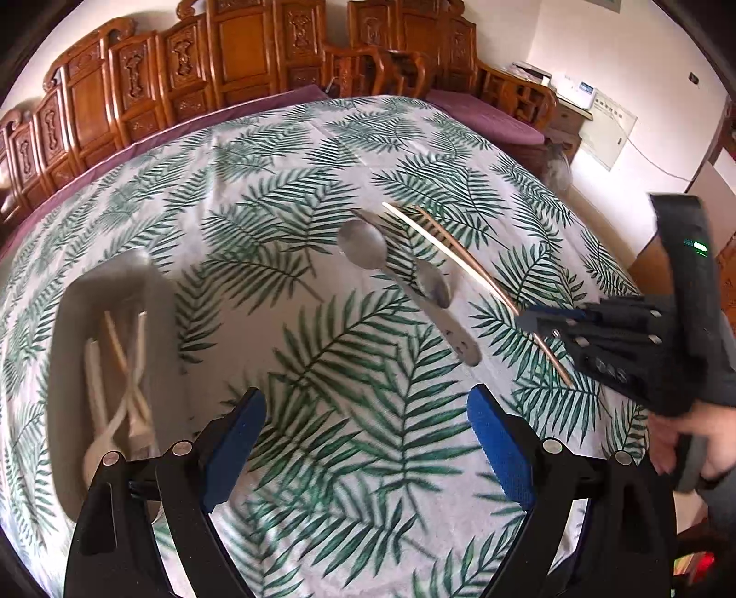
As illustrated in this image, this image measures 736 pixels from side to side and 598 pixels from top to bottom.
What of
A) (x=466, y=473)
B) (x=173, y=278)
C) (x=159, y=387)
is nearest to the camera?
(x=159, y=387)

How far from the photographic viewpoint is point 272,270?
238 mm

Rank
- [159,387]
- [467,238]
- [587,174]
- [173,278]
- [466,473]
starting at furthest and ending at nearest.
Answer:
1. [587,174]
2. [467,238]
3. [173,278]
4. [466,473]
5. [159,387]

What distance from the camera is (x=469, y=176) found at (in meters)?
0.35

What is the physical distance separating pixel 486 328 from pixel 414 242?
0.11 meters

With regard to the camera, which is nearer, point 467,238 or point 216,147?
point 467,238

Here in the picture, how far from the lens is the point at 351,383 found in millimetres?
192

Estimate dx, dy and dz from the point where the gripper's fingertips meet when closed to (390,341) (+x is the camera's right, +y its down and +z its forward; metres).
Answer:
(0.018, -0.013, 0.081)

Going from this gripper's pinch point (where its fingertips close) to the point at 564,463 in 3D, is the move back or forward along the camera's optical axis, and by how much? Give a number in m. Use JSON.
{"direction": "back", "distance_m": 0.069}

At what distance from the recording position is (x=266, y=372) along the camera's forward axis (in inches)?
7.48

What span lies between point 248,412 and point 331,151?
38.1 cm

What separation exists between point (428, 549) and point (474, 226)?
0.31 metres

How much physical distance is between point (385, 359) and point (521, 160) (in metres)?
1.14

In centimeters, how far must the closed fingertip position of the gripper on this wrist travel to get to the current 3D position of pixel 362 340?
8.1

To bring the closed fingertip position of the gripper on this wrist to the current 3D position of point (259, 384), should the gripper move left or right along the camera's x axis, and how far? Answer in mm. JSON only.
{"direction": "left", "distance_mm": 76}

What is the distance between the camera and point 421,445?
0.17 m

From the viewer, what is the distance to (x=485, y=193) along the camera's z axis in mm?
338

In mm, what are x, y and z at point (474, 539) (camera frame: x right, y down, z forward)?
(72, 152, 135)

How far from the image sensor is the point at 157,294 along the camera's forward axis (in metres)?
0.17

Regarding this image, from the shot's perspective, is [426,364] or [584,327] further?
[426,364]

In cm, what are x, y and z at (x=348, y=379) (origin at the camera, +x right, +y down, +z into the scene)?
(-1.3, 4.6, 19.3)

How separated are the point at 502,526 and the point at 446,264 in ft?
0.75

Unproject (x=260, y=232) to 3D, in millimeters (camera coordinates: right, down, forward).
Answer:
(-108, -82, 263)

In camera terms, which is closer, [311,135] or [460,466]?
[460,466]

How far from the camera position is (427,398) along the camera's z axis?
7.48 inches

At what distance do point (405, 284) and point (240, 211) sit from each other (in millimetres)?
198

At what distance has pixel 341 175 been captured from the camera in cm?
32.5
